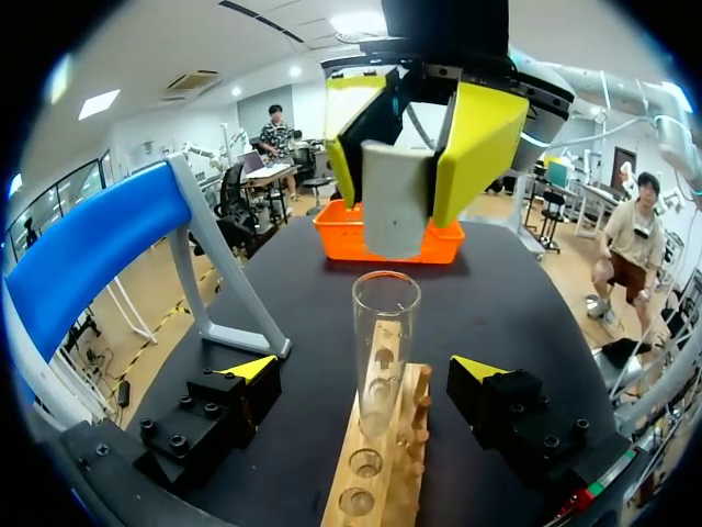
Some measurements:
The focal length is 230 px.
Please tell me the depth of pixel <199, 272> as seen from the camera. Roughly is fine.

196 cm

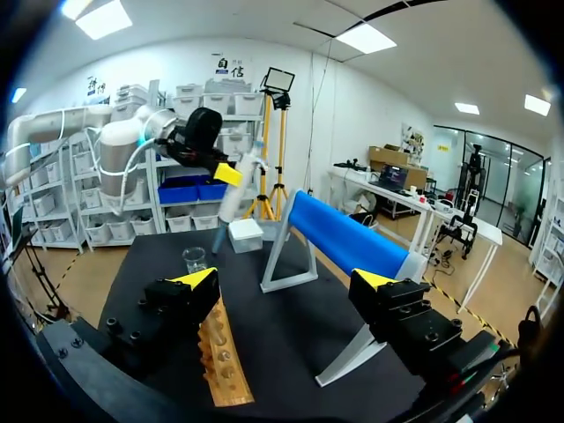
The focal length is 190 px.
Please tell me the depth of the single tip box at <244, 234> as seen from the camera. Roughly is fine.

61 cm

